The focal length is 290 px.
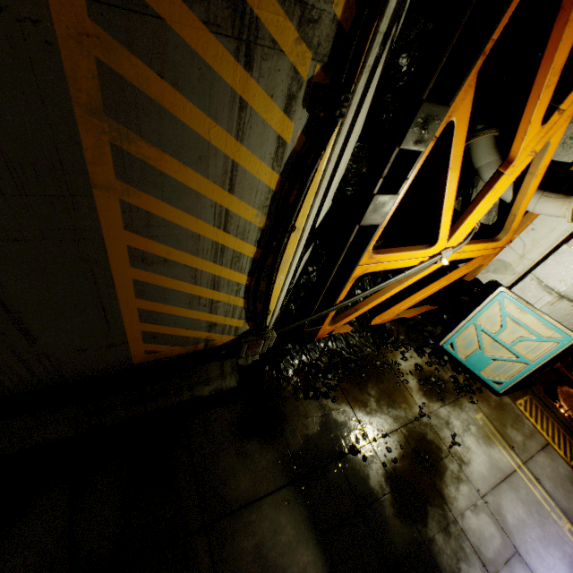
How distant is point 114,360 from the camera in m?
3.95

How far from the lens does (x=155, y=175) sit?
237 cm

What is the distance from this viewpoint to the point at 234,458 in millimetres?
4535

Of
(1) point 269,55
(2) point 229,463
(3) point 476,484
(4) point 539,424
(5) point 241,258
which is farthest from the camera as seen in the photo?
(4) point 539,424

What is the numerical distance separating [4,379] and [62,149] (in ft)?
9.95

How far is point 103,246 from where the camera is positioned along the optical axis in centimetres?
265

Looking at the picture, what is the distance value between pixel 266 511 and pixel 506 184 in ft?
20.9

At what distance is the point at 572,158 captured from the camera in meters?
5.64

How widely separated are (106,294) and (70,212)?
1023 millimetres

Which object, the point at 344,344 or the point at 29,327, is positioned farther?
the point at 344,344

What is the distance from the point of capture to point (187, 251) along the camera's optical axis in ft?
10.1

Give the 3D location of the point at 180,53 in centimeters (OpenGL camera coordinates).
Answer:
(-69, 152, -187)

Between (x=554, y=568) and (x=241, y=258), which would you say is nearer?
(x=241, y=258)

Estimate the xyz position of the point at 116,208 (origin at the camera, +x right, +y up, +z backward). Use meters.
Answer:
(-1.44, 0.67, -2.44)

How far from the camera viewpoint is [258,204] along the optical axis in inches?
118

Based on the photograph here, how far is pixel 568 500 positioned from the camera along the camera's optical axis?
5.48 meters

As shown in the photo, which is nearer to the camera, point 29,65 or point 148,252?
point 29,65

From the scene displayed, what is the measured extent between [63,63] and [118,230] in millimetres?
1231

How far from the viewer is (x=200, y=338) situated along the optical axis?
4410mm

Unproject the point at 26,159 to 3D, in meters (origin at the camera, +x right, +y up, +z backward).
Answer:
(-1.77, 0.86, -1.96)

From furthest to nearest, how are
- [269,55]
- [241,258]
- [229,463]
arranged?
1. [229,463]
2. [241,258]
3. [269,55]

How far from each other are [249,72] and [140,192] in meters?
1.28

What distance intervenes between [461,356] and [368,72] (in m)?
6.63
